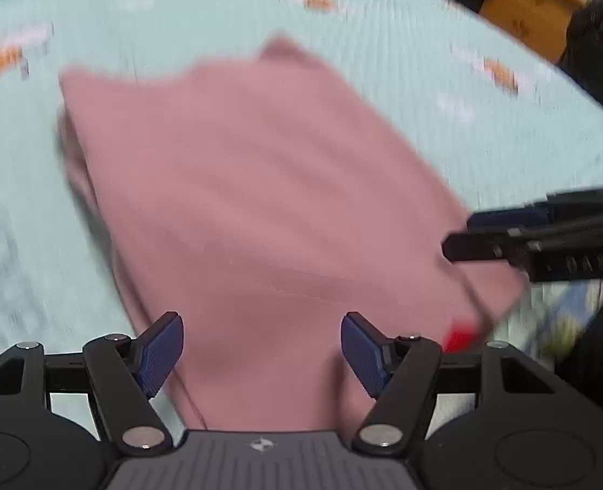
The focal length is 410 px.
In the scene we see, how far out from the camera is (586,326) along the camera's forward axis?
28.2 centimetres

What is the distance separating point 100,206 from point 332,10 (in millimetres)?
552

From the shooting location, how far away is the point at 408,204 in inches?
10.32

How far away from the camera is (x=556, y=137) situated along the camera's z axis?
1.597 ft

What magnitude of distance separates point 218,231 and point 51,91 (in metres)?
0.237

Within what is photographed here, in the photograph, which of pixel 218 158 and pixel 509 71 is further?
pixel 509 71

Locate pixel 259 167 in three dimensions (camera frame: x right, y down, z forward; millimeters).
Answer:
(-26, -47, 244)

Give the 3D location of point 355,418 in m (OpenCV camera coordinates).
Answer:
(0.024, 0.073, 0.159)

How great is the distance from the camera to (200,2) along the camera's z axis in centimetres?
48.0

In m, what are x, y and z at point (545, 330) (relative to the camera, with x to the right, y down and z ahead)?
(0.193, 0.068, 0.269)

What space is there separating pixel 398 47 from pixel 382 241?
0.415 meters

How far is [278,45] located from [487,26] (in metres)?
0.771

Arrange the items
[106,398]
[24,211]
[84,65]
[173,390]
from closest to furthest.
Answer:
1. [106,398]
2. [173,390]
3. [24,211]
4. [84,65]

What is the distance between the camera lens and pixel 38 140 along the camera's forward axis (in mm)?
247

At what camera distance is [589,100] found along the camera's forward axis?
27.22 inches

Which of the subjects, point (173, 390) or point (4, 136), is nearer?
point (173, 390)

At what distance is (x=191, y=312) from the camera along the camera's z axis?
177 millimetres

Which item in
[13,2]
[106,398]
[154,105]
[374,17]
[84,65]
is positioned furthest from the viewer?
[374,17]

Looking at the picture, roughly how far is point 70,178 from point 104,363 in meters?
0.197

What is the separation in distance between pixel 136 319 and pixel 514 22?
1.707 metres

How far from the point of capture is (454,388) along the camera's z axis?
3.67 inches

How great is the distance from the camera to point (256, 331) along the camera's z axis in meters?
0.182

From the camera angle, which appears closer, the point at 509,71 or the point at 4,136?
the point at 4,136
